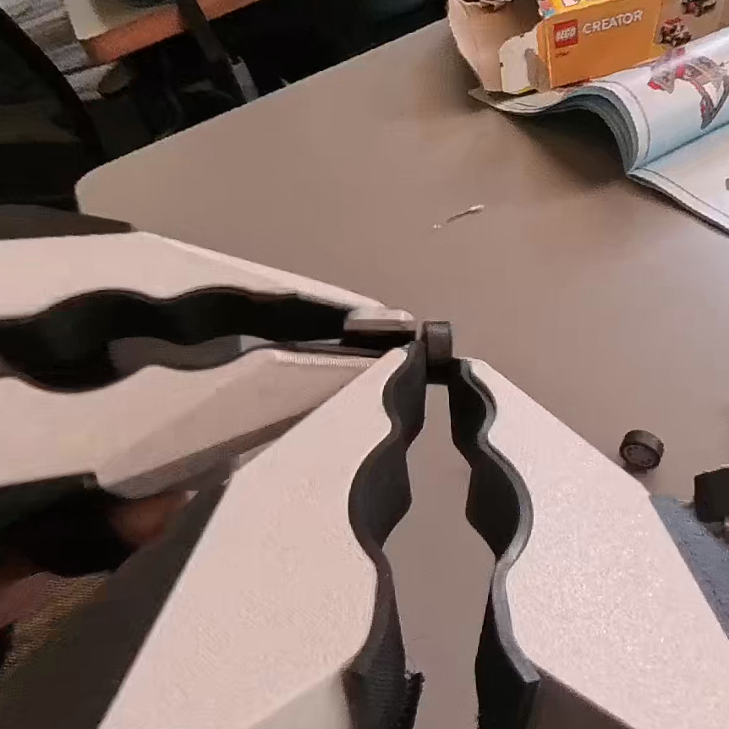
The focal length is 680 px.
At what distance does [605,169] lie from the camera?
37.8 cm

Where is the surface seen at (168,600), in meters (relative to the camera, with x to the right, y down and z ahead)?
(-0.022, 0.027, 0.079)

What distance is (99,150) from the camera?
1.408 m

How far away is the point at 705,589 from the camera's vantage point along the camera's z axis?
0.075 metres

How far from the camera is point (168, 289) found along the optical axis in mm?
163

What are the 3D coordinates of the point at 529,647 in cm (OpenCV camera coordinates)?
(1.8, 3.1, 6.9)

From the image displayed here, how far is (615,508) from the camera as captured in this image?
3.47 inches

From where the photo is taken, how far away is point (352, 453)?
10.2 centimetres

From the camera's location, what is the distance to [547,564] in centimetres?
8.0

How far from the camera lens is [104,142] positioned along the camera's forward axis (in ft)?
4.773

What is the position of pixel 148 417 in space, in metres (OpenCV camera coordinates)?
(-0.043, 0.012, 0.147)

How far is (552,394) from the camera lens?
27.0 cm
